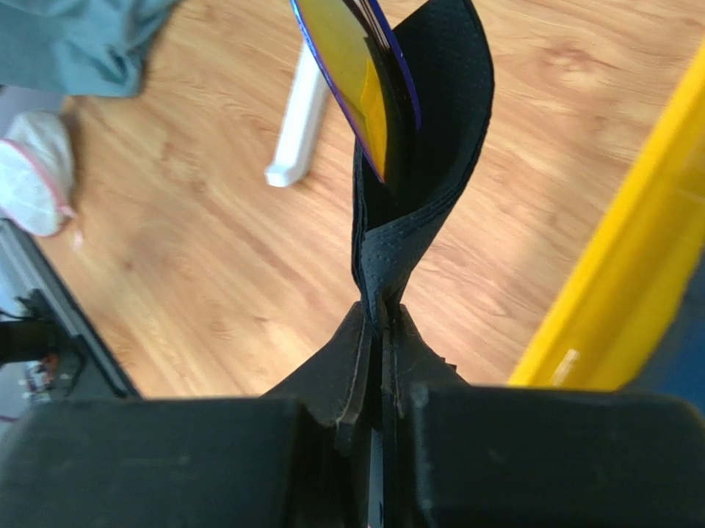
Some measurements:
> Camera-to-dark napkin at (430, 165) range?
Depth: 115 millimeters.
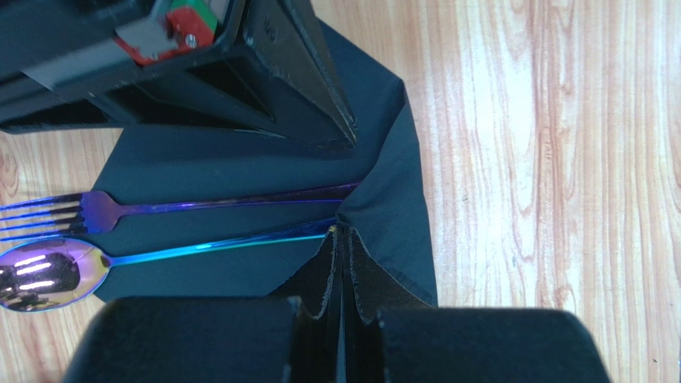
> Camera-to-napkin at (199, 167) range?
Depth: 184 millimeters.
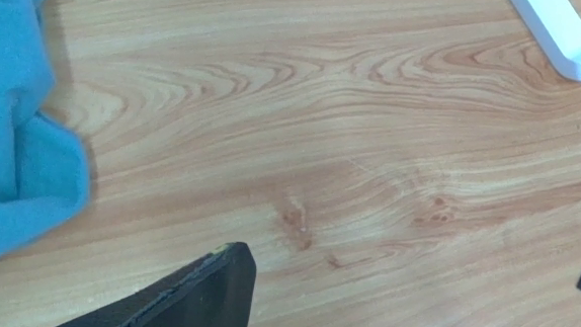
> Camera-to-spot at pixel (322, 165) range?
Depth: 411 millimeters.
